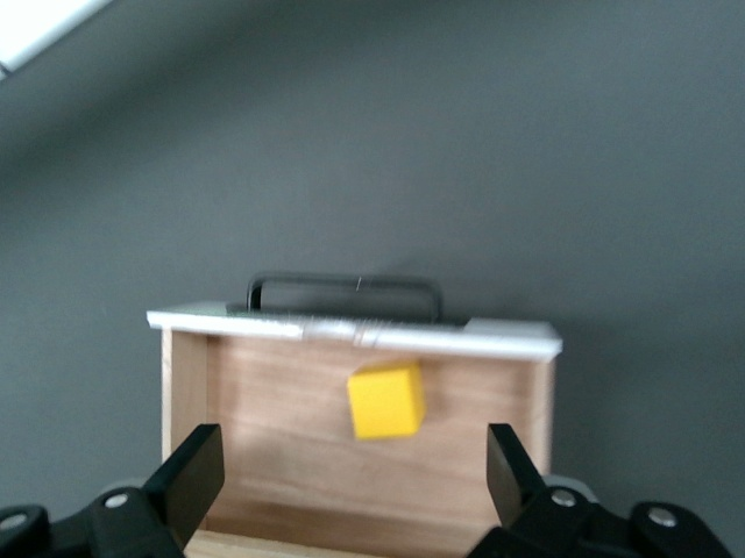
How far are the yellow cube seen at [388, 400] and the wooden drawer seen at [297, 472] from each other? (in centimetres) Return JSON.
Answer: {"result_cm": 13.4}
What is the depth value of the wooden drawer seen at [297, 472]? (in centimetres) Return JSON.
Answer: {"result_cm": 41.2}
